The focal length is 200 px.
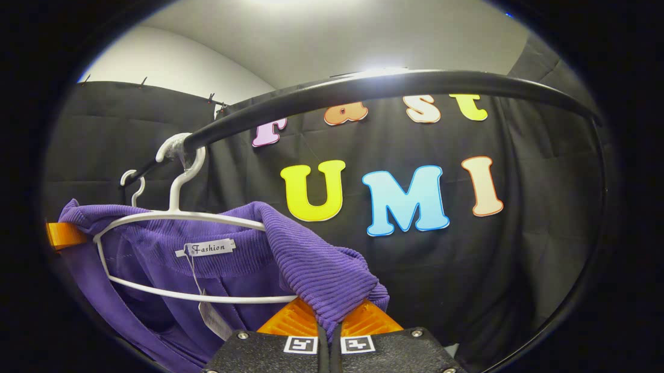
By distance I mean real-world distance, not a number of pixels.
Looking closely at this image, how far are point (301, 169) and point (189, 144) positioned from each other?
2.867 ft

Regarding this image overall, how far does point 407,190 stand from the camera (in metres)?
0.841

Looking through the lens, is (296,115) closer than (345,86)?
No

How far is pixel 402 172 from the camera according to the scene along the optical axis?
0.872 metres

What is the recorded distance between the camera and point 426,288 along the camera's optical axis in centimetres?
69.0

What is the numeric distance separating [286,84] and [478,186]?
3654mm

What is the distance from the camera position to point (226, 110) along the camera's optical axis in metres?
1.253

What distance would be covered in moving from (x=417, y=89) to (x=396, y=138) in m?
0.904

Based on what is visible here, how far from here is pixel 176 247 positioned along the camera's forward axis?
0.141 metres

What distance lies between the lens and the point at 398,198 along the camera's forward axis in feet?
2.755

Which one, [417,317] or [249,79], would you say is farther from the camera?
[249,79]

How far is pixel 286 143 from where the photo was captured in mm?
1069

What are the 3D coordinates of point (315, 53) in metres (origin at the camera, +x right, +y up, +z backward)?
(-0.241, 2.346, -2.309)

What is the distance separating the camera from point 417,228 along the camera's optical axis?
781 mm

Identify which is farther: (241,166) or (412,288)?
(241,166)

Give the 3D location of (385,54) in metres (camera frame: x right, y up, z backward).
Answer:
(0.856, 2.418, -2.328)

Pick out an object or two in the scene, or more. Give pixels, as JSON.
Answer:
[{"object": "paper tag", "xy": [210, 317]}]

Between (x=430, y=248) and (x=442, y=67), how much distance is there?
11.641 ft
